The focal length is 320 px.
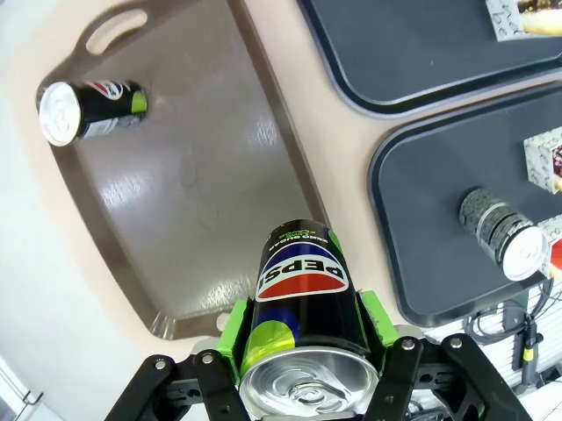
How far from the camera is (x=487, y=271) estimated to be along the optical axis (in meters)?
0.361

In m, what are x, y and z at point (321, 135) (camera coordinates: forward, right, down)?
(0.312, 0.035, -0.093)

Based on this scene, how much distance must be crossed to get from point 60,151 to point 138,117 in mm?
132

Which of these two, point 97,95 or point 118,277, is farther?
point 118,277

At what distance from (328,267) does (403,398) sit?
72mm

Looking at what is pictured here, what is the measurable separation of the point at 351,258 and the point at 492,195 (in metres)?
0.178

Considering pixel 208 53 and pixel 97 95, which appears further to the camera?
pixel 208 53

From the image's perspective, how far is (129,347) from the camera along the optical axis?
18.63 inches

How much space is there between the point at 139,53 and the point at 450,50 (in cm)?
32.9

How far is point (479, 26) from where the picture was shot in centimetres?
24.4

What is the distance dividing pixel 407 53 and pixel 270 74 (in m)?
0.139

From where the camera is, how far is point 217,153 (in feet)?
1.066

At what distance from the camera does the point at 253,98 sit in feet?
0.983

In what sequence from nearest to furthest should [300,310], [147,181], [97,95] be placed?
[300,310]
[97,95]
[147,181]

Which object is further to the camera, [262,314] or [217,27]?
[217,27]

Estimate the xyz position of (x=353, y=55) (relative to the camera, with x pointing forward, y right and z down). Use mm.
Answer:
(275, 65, -167)

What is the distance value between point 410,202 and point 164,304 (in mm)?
350

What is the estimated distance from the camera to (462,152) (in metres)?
0.303

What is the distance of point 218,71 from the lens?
290 millimetres

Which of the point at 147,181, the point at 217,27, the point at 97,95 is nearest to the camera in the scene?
the point at 97,95

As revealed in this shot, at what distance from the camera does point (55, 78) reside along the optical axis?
0.931ft

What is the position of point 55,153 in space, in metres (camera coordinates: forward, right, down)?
(0.317, -0.290, -0.092)

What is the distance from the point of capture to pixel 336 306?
0.112 meters
